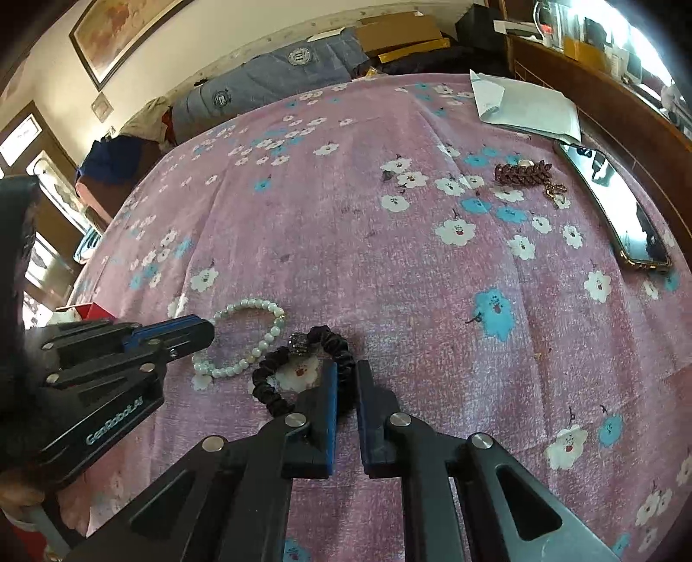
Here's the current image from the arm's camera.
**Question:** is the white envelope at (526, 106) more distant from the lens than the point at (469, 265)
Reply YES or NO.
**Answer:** YES

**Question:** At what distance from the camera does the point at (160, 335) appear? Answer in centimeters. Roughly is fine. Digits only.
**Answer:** 12

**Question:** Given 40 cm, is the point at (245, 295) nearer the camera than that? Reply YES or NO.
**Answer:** YES

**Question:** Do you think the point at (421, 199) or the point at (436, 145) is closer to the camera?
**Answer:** point at (421, 199)

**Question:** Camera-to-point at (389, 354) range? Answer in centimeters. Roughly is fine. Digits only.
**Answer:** 13

